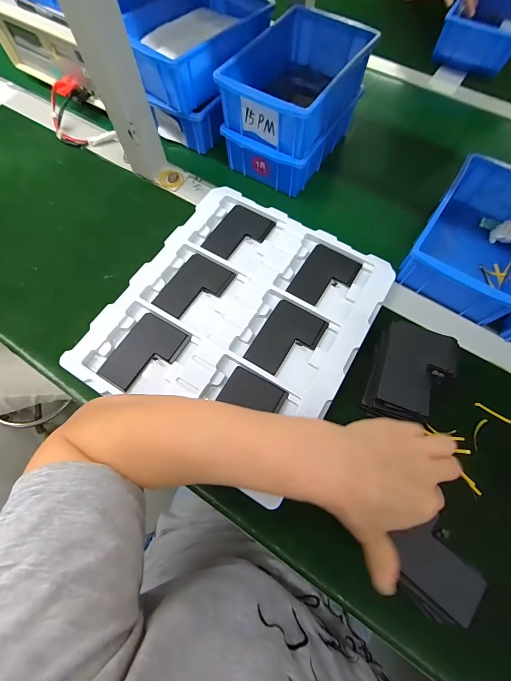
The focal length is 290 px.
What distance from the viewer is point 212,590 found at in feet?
0.723

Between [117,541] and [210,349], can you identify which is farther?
[210,349]

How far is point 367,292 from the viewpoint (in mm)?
365

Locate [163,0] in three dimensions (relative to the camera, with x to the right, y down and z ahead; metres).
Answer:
(-0.132, -0.486, 0.419)

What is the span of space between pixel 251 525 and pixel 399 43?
1.023 m

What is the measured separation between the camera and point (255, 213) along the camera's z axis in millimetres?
418

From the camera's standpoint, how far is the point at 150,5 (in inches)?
16.13

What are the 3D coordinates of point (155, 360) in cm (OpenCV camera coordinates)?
(-11.4, 2.3, 33.6)

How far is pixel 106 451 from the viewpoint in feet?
0.709

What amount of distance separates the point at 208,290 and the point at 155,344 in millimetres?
94

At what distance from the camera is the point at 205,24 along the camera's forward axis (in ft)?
1.464

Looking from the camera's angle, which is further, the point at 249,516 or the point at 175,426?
the point at 249,516

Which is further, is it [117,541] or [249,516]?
[249,516]

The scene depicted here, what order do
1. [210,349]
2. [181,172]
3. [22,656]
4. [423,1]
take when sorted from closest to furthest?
[22,656]
[210,349]
[181,172]
[423,1]

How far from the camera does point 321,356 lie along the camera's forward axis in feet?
1.103

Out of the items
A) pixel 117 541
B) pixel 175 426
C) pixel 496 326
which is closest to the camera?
pixel 117 541

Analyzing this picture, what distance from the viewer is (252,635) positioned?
0.198 meters

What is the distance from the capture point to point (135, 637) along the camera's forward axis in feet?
0.534

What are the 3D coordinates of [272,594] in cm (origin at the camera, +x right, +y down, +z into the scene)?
(1.4, 20.8, 23.9)

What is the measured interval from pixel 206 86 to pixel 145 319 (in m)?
0.332

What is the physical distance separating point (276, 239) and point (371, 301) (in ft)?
0.487

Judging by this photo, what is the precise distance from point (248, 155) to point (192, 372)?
0.324m

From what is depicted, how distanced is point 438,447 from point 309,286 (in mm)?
222
